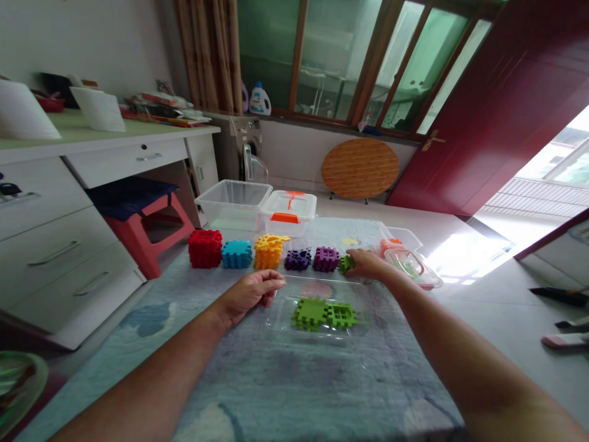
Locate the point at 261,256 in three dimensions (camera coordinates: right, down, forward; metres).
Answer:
(-0.070, 0.101, 0.430)

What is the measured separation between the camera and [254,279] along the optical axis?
34.9cm

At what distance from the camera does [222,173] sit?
1.43 meters

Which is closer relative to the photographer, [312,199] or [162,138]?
[312,199]

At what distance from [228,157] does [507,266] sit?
2654mm

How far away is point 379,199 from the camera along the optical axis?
2.18 m

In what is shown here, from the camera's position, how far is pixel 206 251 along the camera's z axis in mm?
414

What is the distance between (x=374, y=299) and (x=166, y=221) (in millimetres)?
1449

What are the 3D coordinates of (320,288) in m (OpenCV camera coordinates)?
(0.059, 0.198, 0.419)

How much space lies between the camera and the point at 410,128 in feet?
6.08

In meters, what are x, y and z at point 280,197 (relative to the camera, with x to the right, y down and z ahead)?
(-0.042, -0.103, 0.623)

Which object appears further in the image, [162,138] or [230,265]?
[162,138]

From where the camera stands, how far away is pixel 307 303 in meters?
0.36

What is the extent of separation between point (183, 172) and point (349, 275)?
1.09 meters

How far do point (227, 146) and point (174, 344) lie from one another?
1.40 m

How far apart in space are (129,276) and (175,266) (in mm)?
632

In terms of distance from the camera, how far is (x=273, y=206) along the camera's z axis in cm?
56.3

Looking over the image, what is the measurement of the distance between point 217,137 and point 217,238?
46.60 inches

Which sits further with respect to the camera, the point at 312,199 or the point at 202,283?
the point at 312,199

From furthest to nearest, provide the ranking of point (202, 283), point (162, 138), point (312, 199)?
point (162, 138), point (312, 199), point (202, 283)

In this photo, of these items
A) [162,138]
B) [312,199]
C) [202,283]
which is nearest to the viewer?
[202,283]

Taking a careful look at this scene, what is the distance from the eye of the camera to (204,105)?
169.0 cm

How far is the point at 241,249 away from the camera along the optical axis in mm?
428
